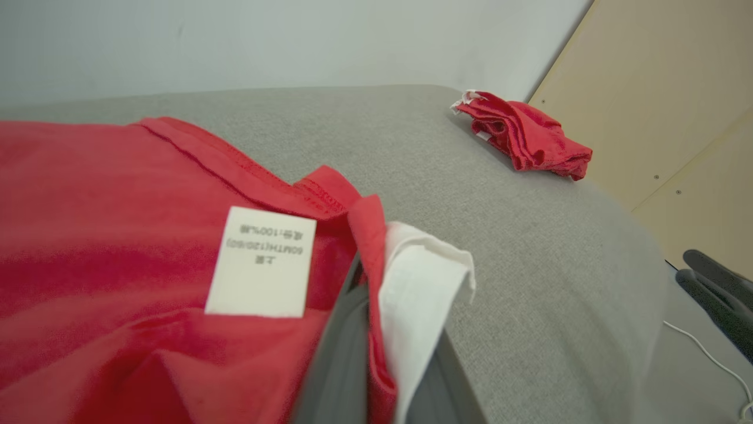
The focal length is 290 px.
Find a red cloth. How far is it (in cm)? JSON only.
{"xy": [526, 134], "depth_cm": 33.9}
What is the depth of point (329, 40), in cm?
56.7
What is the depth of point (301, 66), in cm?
56.4
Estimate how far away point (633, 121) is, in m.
0.969
